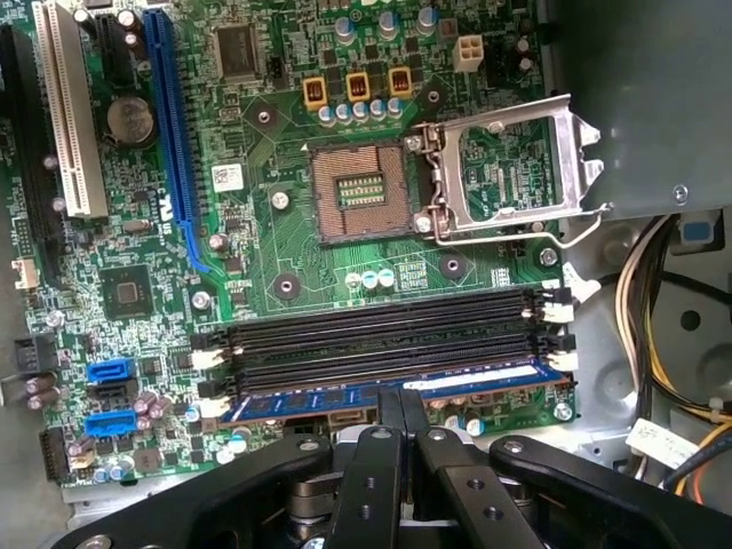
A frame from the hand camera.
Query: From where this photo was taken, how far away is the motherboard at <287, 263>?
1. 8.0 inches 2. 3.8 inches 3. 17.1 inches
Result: 1
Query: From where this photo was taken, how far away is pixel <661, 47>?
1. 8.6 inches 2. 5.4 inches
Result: 2
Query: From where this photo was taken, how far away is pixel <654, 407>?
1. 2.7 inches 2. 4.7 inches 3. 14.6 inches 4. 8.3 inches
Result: 4
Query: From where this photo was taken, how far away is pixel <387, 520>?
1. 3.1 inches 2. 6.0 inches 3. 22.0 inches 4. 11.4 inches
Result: 1
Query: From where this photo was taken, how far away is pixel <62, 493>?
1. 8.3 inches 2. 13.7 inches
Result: 1
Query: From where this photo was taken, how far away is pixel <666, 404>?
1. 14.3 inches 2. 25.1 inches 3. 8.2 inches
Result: 3
